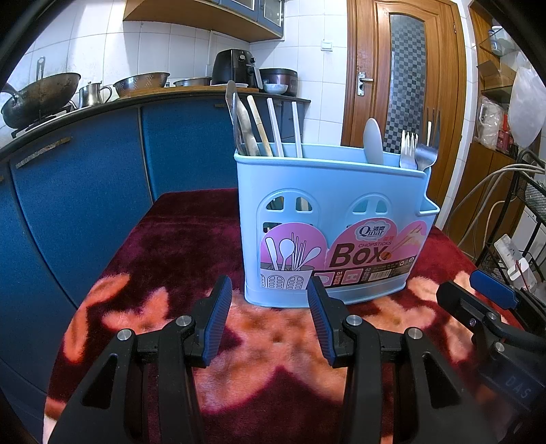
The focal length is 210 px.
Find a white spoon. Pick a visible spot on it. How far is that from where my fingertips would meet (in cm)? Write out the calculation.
Where the fingertips would meet: pixel (272, 282), depth ≈ 13.1 cm
White spoon: pixel (315, 252), depth ≈ 15.7 cm
Forward = object depth - fingertip depth = 15.7 - 13.1 = 2.6 cm
Right of the fingertips ≈ 3.3 cm
Down from the fingertips ≈ -1.6 cm
Total distance = sqrt(forward^2 + right^2 + down^2) = sqrt(2.6^2 + 3.3^2 + (-1.6)^2) = 4.5 cm
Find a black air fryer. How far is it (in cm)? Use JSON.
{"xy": [235, 65], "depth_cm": 87.2}
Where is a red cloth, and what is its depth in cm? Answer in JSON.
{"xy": [270, 386], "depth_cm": 12.2}
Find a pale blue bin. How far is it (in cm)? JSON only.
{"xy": [334, 179], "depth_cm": 12.9}
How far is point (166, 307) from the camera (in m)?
0.18
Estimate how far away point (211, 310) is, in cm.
8.4
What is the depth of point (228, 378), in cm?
12.6
